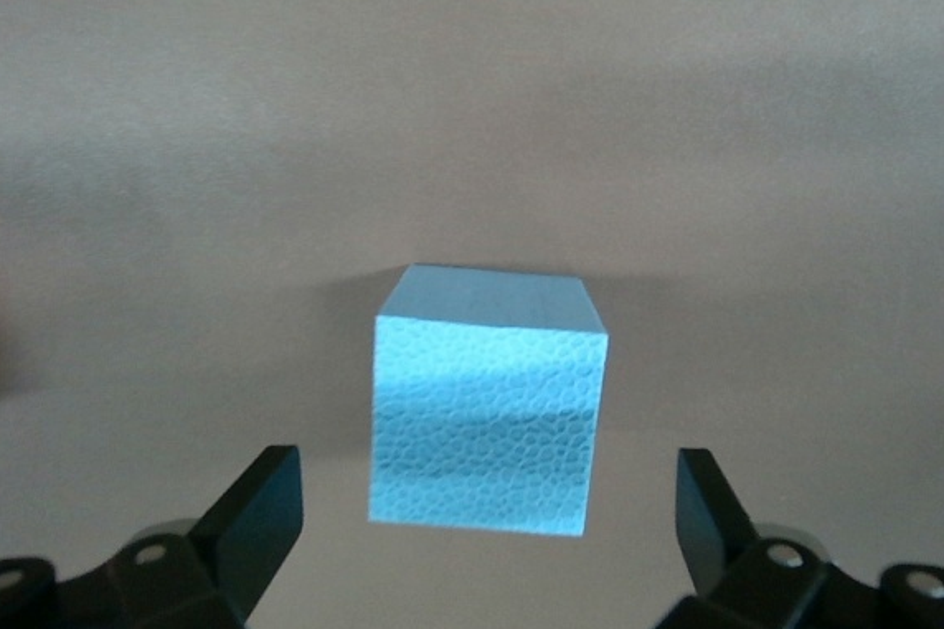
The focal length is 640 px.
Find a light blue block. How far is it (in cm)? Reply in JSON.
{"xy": [484, 403], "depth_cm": 16.6}
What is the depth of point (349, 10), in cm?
20.6
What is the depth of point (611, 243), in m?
0.225
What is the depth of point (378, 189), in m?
0.218
